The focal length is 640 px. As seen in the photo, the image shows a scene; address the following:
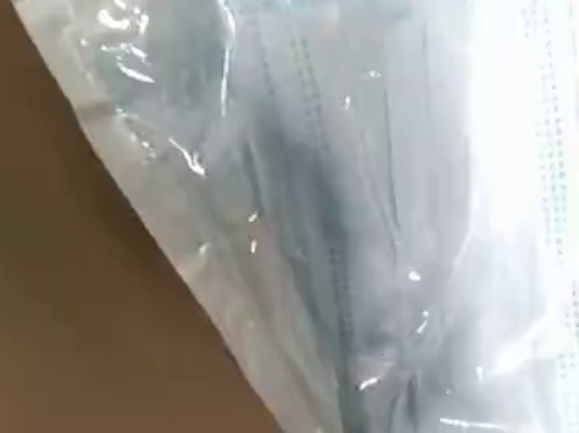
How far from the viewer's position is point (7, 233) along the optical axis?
0.441m

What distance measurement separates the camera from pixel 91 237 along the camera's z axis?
1.403 feet

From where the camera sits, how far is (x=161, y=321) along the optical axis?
0.426 metres

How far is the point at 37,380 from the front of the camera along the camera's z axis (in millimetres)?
453

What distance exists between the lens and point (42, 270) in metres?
0.439

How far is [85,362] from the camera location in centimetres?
44.3

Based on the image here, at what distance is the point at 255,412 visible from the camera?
1.385 feet

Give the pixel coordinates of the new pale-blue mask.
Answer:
[397, 210]
